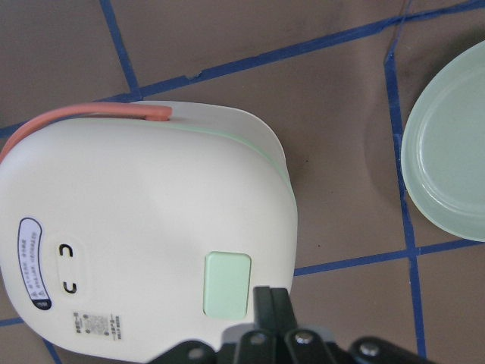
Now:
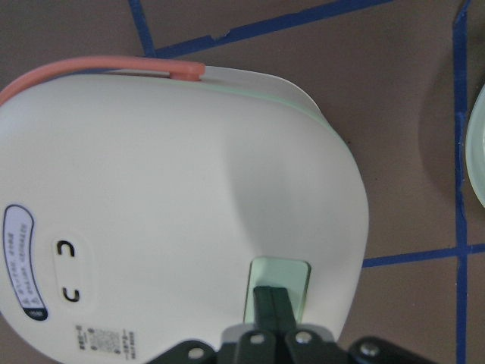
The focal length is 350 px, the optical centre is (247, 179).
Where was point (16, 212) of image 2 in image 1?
[28, 223]
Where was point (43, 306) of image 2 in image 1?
[48, 298]
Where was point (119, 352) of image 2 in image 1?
[108, 333]
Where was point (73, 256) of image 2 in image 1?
[71, 256]
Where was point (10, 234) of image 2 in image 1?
[24, 240]
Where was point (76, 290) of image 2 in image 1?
[73, 284]
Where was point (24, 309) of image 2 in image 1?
[32, 300]
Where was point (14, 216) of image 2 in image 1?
[26, 226]
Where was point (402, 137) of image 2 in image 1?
[351, 156]
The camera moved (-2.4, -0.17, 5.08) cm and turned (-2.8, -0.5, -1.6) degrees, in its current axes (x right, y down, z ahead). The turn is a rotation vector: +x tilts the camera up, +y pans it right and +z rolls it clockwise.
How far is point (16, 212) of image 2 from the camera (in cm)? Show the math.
Same point in image 1: (28, 223)
Lens distortion: small
With the camera's turn undone = (28, 223) rotated by (2.8, 0.5, 1.6) degrees = (32, 200)
Disparity in x = 32 - 16 = 16 px
Pixels from centre = 32 - 247 = -215 px
Depth = (focal length × move right - pixels from centre × move ahead) / disparity = (350 × (-2.4) - (-215) × 5.08) / 16 = (-840 - (-1092.2)) / 16 = 252.2 / 16 = 15.8 cm
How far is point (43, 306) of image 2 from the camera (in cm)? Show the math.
Same point in image 1: (48, 298)
Lens distortion: small
With the camera's turn undone = (48, 298) rotated by (2.8, 0.5, 1.6) degrees = (52, 273)
Disparity in y = 273 - 306 = -33 px
Pixels from centre = 273 - 179 = 94 px
Depth = (focal length × move down - pixels from centre × move ahead) / disparity = (350 × (-0.17) - 94 × 5.08) / (-33) = (-59.5 - 477.52) / (-33) = -537.02 / (-33) = 16.3 cm
